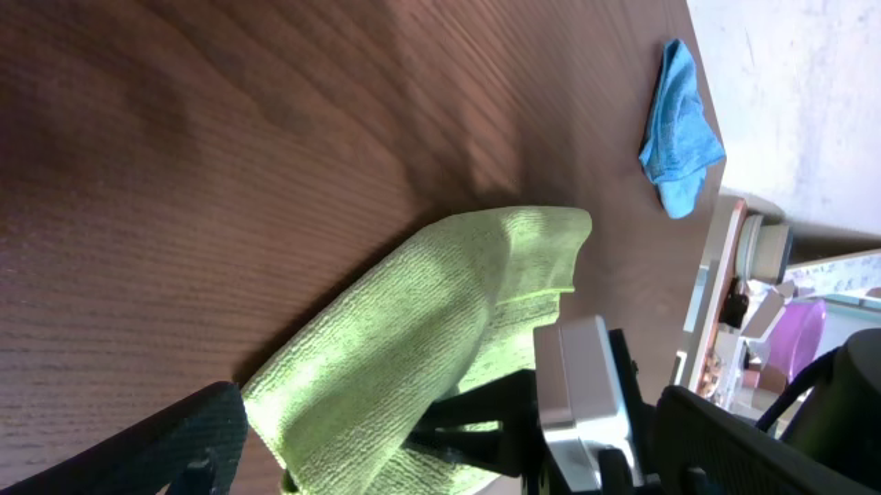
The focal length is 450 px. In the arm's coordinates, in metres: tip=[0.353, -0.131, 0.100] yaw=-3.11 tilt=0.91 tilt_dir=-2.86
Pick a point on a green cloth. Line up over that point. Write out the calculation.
Green cloth: pixel (423, 332)
Going straight down, the gripper lands at: (203, 288)
Gap right in the image ≈ 0.087 m
Gap up in the image ≈ -0.040 m
Image right, in the arm's axes = (cos(yaw), sin(yaw)) = (cos(-3.11), sin(-3.11)) = (-1.000, -0.032)
Image up, in the arm's axes = (-sin(yaw), cos(yaw)) = (0.032, -1.000)
Move = gap right × image right + gap up × image up = 0.087 × (-1.000, -0.032) + (-0.040) × (0.032, -1.000) = (-0.088, 0.037) m
Goal = tip + move = (0.353, -0.131) + (-0.088, 0.037) = (0.265, -0.094) m
Distance to move = √((-0.088)² + 0.037²) = 0.095 m
Lined up before moving (within 0.02 m)? 0.095 ≥ 0.02, so no
